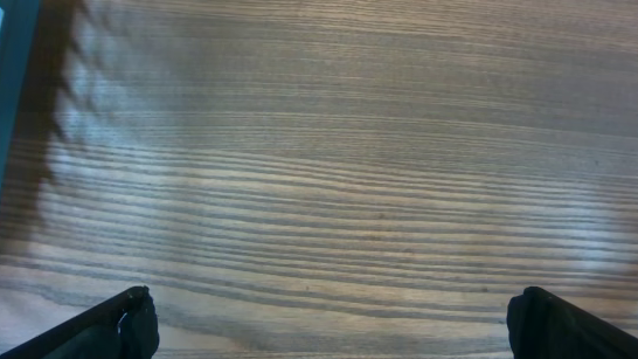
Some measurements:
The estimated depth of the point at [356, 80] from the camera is 32.5 cm.
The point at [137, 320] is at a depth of 9.1 cm.
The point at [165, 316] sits 29.1 cm from the camera.
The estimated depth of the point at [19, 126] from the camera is 31.2 cm.
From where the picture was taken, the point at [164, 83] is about 32.1 cm away.
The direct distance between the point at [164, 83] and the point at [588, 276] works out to 38.7 cm.
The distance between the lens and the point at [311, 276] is 29.7 cm.
